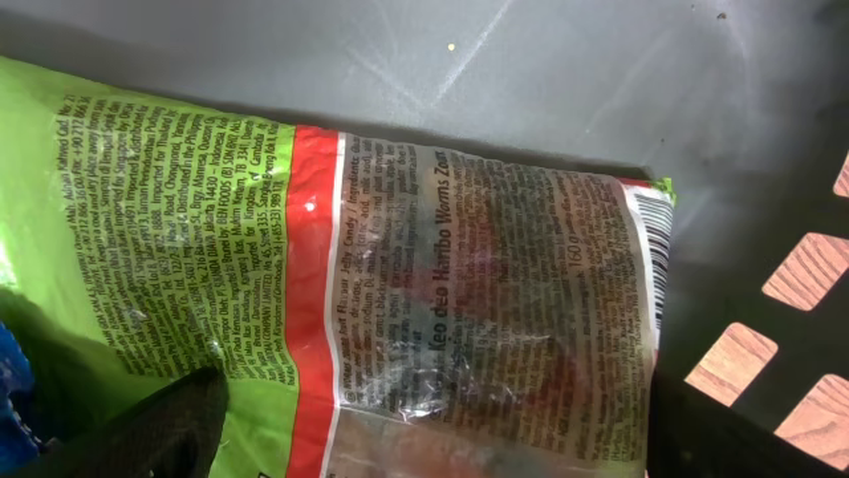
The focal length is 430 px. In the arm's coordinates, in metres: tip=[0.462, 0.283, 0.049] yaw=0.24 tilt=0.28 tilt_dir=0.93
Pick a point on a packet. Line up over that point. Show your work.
Packet: at (411, 286)
Going straight down, the gripper lands at: (422, 393)
Error right in the image ≈ -0.004 m
Error up in the image ≈ 0.028 m
Image right, in the arm's axes = (cos(yaw), sin(yaw)) = (cos(0.24), sin(0.24)) = (0.971, 0.238)
Image up, in the arm's axes = (-sin(yaw), cos(yaw)) = (-0.238, 0.971)
Move = error right × image right + error up × image up = -0.004 × (0.971, 0.238) + 0.028 × (-0.238, 0.971) = (-0.011, 0.026) m
Goal = tip + move = (0.462, 0.283) + (-0.011, 0.026) = (0.451, 0.309) m
Distance to move = √((-0.011)² + 0.026²) = 0.028 m
Already lined up (within 0.02 m)? 0.028 ≥ 0.02, so no
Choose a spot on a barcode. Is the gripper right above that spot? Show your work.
Barcode: at (655, 207)
Going straight down, the gripper lands at: (422, 393)
Error right in the image ≈ 0.053 m
Error up in the image ≈ 0.041 m
Image right, in the arm's axes = (cos(yaw), sin(yaw)) = (cos(0.24), sin(0.24)) = (0.971, 0.238)
Image up, in the arm's axes = (-sin(yaw), cos(yaw)) = (-0.238, 0.971)
Move = error right × image right + error up × image up = 0.053 × (0.971, 0.238) + 0.041 × (-0.238, 0.971) = (0.042, 0.052) m
Goal = tip + move = (0.462, 0.283) + (0.042, 0.052) = (0.504, 0.335) m
Distance to move = √(0.042² + 0.052²) = 0.067 m
Lined up (within 0.02 m)? 0.067 ≥ 0.02, so no
